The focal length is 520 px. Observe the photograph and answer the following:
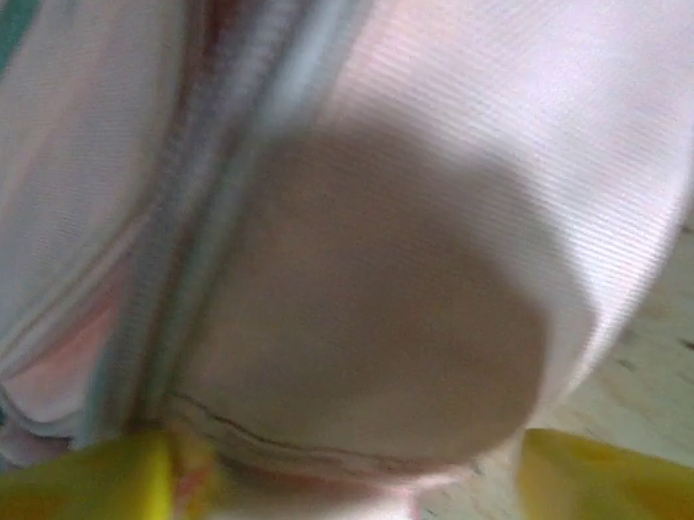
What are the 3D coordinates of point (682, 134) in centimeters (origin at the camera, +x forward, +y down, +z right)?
(8.2, -2.0, 5.3)

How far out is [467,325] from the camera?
8.6 cm

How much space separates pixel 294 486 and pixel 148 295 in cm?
4.7

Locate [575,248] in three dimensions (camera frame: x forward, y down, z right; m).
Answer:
(0.083, -0.002, 0.036)

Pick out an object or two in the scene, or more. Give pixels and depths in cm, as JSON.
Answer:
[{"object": "student bag", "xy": [415, 204], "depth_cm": 7.6}]

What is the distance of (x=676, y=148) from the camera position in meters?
0.083

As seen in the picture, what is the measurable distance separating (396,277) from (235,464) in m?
0.046

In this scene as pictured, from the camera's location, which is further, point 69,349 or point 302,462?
point 69,349

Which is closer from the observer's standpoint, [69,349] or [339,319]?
[339,319]

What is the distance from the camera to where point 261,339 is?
8.4 cm

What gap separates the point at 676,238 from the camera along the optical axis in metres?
0.091

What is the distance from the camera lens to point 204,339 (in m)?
0.082

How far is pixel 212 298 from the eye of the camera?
7.9 cm

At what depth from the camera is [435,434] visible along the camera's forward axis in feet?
0.318

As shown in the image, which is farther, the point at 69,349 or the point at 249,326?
the point at 69,349

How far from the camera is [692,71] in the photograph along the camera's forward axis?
0.262 ft

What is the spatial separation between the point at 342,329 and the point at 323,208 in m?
0.021

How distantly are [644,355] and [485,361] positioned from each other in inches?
1.32
